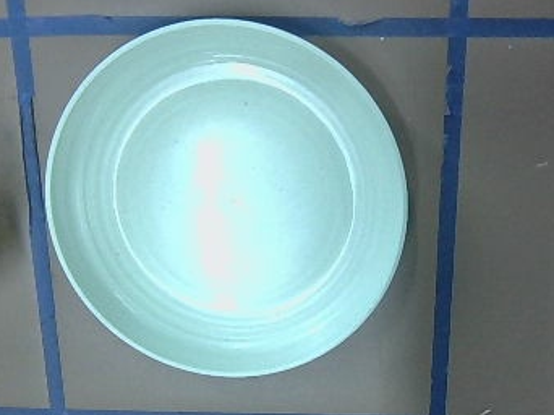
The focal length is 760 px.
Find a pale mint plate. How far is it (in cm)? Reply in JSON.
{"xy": [227, 183], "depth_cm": 42.6}
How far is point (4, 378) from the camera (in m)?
0.47
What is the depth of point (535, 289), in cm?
44.4
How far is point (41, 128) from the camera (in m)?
0.43
